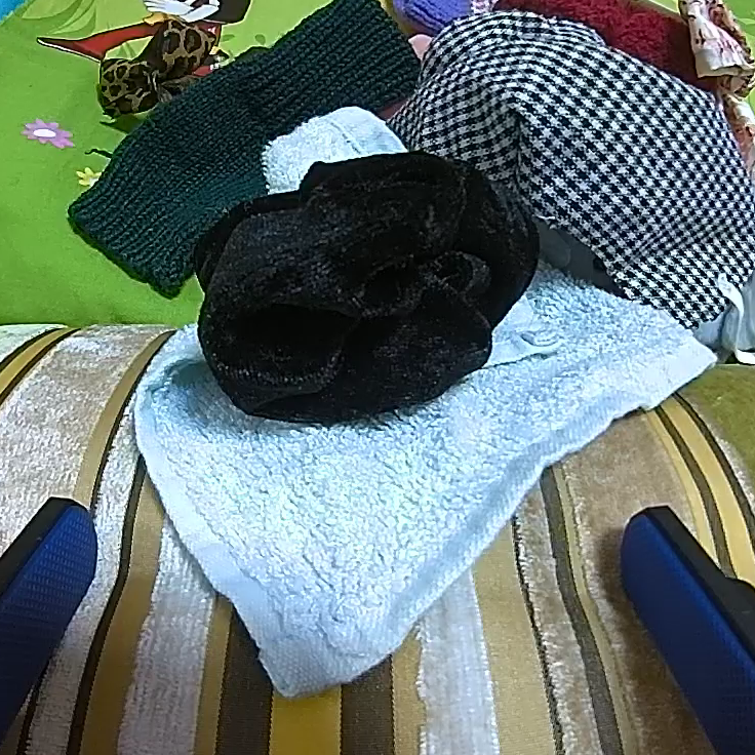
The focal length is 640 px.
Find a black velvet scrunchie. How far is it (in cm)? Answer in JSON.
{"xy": [357, 280], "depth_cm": 10.9}
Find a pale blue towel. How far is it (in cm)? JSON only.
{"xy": [368, 507], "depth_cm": 10.9}
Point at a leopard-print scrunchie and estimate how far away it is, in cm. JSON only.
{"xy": [152, 72], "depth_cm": 26.0}
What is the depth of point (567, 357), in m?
0.150
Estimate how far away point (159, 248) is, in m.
0.226
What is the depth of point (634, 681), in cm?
8.5
